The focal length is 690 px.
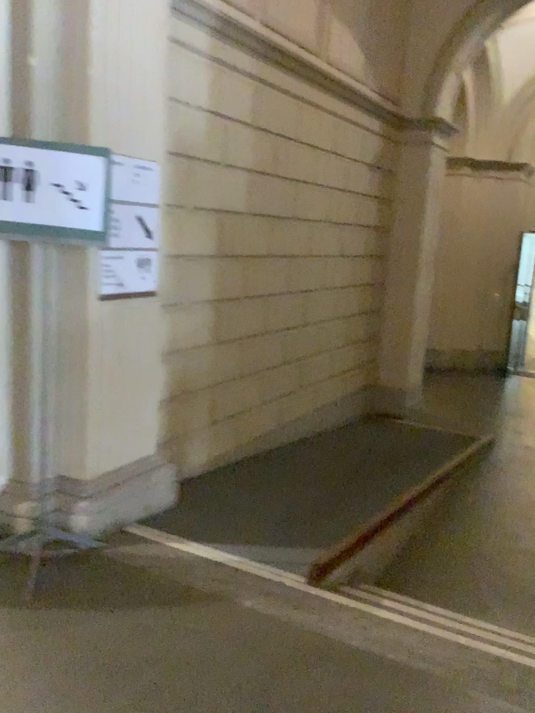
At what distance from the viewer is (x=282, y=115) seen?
4.87 meters

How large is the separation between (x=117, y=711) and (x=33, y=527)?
1214 millimetres

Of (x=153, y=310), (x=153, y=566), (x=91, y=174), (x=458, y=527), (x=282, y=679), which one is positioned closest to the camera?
(x=282, y=679)

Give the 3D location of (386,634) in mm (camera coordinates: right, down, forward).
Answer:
(459, 1069, 2648)

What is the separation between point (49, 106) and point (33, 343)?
41.4 inches

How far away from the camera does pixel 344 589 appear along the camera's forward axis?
3061mm

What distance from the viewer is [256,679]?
2365 millimetres

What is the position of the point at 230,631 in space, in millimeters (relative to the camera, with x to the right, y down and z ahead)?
(-138, 1048, 2632)

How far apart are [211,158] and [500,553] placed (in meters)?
3.05

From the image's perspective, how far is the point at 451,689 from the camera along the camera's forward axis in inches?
93.0

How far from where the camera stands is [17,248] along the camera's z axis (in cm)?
307

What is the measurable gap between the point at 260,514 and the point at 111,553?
950 millimetres

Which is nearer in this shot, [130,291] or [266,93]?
[130,291]

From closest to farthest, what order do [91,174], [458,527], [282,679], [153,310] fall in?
[282,679], [91,174], [153,310], [458,527]

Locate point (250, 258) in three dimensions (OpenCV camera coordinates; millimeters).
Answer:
(-117, -678, 4753)

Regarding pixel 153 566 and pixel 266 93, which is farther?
pixel 266 93

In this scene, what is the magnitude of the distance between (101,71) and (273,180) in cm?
196

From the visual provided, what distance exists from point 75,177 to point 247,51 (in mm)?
2117

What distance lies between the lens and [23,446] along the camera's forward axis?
325cm

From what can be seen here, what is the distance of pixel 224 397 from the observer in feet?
15.3

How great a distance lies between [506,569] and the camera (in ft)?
13.5

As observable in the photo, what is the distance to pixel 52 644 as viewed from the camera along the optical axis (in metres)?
2.49
